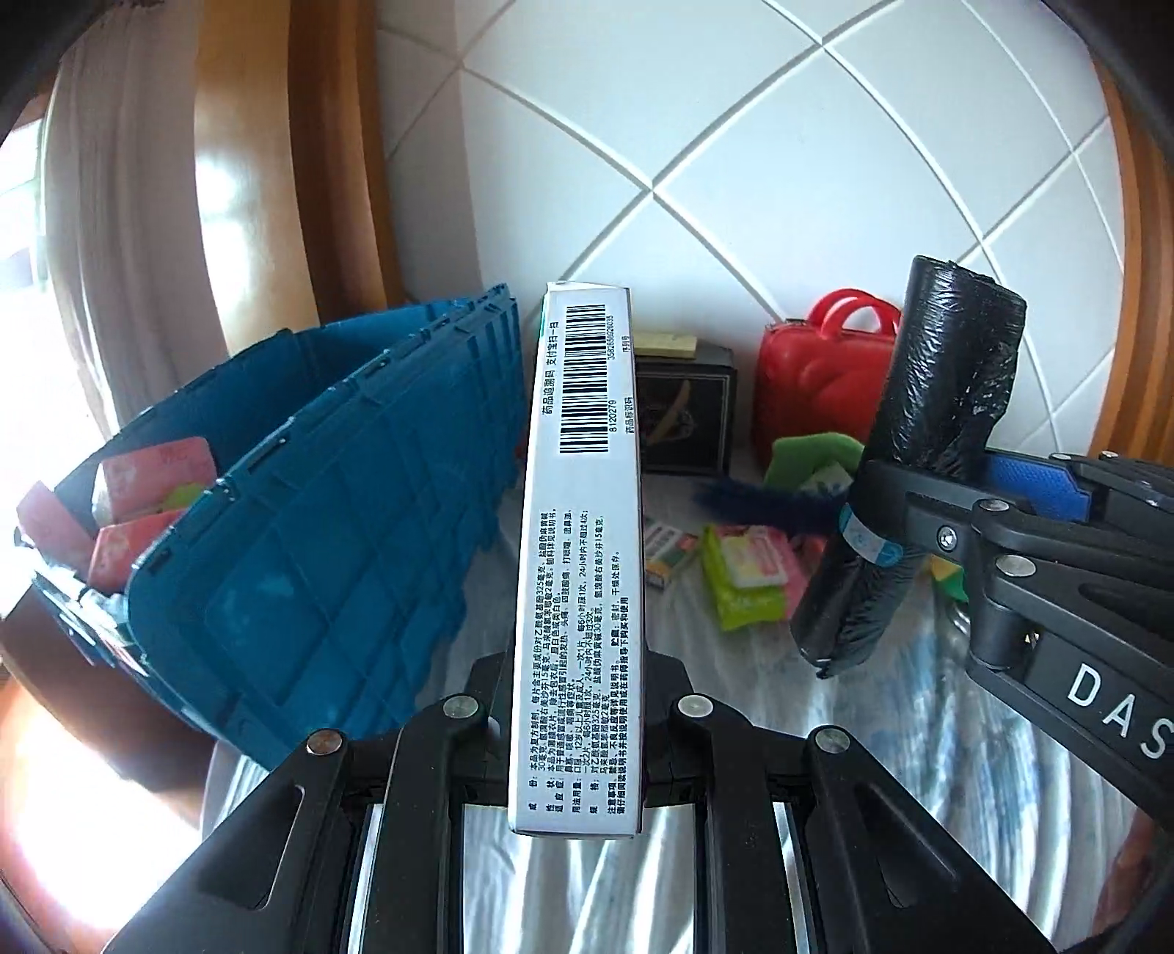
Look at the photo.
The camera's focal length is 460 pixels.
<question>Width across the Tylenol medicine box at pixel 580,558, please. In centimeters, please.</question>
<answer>2.1 centimeters</answer>
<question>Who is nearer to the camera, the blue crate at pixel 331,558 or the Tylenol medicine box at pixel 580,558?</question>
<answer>the Tylenol medicine box</answer>
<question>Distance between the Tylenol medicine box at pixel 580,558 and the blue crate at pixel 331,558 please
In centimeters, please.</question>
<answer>19.1 centimeters</answer>
